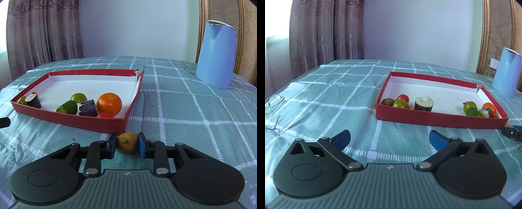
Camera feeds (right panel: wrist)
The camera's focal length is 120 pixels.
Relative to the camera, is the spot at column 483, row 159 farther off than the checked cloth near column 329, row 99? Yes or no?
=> No.
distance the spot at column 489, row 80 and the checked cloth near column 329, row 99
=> 820 millimeters.
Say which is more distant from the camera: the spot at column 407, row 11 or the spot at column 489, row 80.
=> The spot at column 407, row 11.
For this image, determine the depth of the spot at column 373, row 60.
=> 651 millimeters.
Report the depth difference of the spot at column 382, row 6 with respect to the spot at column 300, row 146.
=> 882 millimeters.
